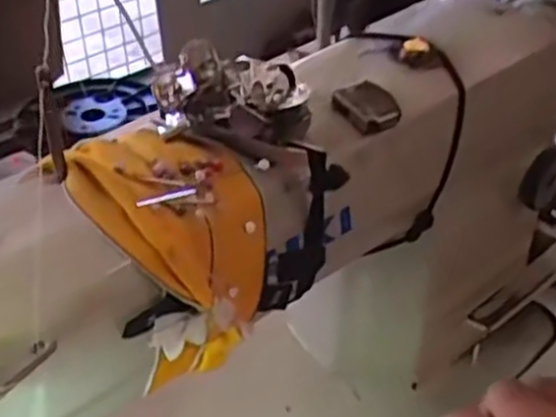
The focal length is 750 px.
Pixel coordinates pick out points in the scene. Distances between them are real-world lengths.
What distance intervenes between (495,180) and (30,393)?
30.0 centimetres

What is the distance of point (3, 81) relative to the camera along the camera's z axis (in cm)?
186.1

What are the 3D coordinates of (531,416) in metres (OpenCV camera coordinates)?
(0.124, 0.101, 0.366)

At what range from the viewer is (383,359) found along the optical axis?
47.7 cm

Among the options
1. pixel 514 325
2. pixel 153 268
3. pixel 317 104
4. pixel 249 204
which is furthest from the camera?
pixel 514 325

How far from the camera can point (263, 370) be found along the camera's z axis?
0.490m

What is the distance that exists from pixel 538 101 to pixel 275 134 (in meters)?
0.197

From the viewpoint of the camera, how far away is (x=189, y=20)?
2.058 metres

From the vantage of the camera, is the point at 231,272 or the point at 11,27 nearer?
the point at 231,272

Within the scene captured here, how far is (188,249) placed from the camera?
0.267 m

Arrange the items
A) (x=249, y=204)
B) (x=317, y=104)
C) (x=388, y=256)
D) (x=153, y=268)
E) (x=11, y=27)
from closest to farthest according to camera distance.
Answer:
(x=153, y=268), (x=249, y=204), (x=317, y=104), (x=388, y=256), (x=11, y=27)

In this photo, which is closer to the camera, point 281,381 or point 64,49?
point 281,381

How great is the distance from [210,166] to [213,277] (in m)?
0.044

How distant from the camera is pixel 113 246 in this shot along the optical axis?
0.258 meters

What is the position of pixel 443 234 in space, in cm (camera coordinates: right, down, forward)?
(10.1, 1.6, 45.7)

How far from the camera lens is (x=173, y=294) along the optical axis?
10.44 inches

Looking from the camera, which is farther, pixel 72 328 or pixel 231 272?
pixel 231 272

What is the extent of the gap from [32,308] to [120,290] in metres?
0.030

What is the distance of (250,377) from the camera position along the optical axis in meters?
0.487

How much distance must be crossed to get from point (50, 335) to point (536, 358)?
1.216ft

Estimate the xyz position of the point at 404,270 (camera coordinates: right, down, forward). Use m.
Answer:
(0.079, 0.039, 0.468)

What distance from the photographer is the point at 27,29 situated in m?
1.823

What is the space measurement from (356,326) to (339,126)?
0.185 m
